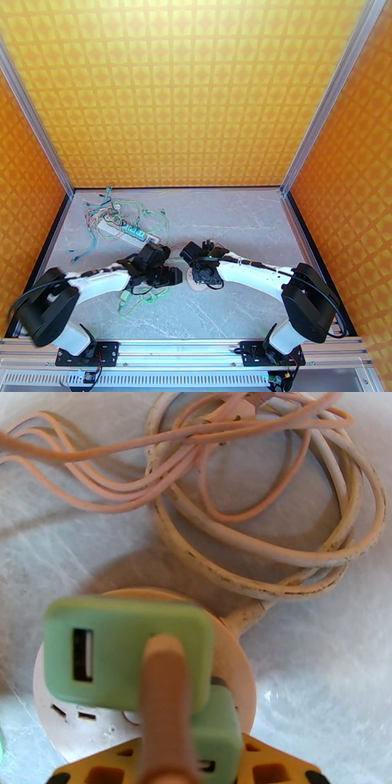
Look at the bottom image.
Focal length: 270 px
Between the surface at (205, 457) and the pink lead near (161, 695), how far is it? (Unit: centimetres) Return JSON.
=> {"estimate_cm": 11.4}
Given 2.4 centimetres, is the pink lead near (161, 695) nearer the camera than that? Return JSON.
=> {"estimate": false}
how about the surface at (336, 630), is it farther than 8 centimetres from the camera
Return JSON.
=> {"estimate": true}
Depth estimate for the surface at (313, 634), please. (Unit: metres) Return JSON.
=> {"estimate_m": 0.135}
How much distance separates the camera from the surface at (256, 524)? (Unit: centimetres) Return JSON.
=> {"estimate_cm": 13.0}
